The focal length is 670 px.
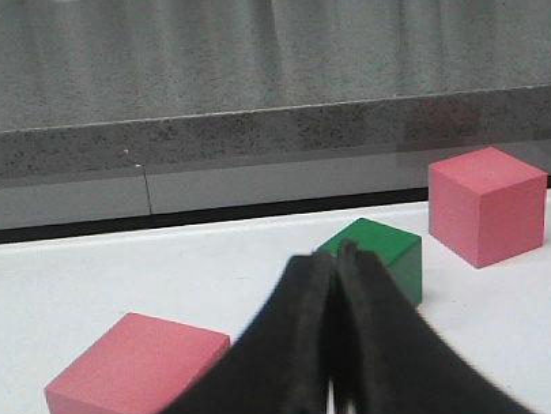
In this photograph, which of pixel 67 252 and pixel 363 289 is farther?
pixel 67 252

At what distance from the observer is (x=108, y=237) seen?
0.569 meters

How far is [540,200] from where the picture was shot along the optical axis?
0.467 m

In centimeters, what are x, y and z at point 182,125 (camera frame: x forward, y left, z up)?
(52.8, 7.2, 6.4)

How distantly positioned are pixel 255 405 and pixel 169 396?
0.245 meters

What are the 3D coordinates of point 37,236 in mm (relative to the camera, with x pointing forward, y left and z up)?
(584, 197, -23)

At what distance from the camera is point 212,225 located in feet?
1.867

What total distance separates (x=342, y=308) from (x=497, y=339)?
0.327 meters

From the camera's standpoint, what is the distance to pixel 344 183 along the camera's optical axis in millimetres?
572

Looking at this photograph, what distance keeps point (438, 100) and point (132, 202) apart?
26.8 cm

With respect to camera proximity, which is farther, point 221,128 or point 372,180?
point 372,180

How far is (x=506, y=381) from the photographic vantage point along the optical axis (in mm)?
374

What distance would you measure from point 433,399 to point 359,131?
0.470 metres

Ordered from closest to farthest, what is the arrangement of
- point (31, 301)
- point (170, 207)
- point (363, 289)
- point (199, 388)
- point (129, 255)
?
1. point (199, 388)
2. point (363, 289)
3. point (31, 301)
4. point (129, 255)
5. point (170, 207)

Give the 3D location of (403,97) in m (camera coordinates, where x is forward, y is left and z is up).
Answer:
(0.522, -0.102, 0.087)

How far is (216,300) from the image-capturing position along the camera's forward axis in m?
0.474

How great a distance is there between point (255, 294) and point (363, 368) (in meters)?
0.394

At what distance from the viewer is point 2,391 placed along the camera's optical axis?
0.417m

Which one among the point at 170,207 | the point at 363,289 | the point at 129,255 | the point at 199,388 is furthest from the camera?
the point at 170,207

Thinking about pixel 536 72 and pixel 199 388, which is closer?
pixel 199 388

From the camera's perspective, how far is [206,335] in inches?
13.45

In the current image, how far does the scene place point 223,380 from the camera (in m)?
0.080

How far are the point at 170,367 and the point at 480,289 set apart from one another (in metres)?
0.226
